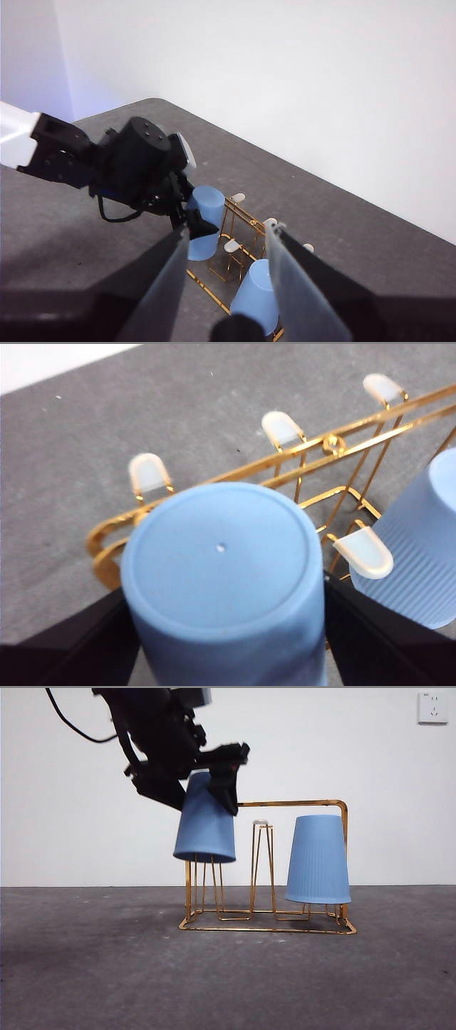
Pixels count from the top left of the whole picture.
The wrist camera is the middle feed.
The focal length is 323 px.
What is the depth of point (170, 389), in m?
0.456
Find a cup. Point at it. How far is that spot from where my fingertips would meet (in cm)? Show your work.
Where the fingertips would meet: at (233, 581), depth ≈ 13.3 cm
Cup: at (221, 557), depth ≈ 8.8 cm
Ahead = object depth - fingertip depth = 8.8 - 13.3 = -4.5 cm
Right of the fingertips ≈ -0.3 cm
Down from the fingertips ≈ -1.5 cm
Straight-line distance = √(ahead² + right² + down²) = √((-4.5)² + (-0.3)² + (-1.5)²) = 4.8 cm
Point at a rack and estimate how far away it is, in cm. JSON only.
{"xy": [236, 472], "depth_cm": 14.8}
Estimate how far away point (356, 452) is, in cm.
14.9
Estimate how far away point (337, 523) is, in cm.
32.9
